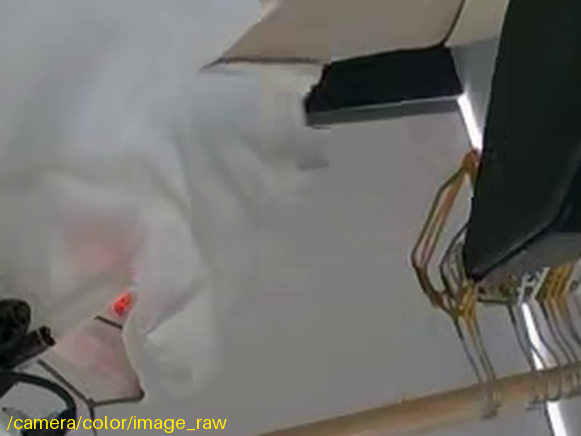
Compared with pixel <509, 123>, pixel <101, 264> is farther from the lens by 57.5 cm.
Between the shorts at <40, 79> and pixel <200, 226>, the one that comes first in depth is the shorts at <40, 79>.
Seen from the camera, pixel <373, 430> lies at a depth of 69.8 cm.
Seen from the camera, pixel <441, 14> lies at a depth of 71.8 cm.
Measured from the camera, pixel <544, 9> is 7.8 cm away.
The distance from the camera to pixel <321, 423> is 69.7 cm.
